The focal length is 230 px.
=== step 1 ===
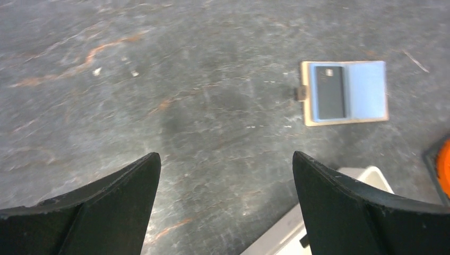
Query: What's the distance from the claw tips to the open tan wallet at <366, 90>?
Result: about 342 millimeters
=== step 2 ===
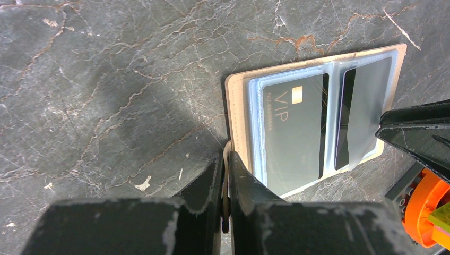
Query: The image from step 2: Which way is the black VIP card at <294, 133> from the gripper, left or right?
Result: right
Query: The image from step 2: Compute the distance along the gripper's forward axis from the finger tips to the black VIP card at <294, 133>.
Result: about 22 millimeters
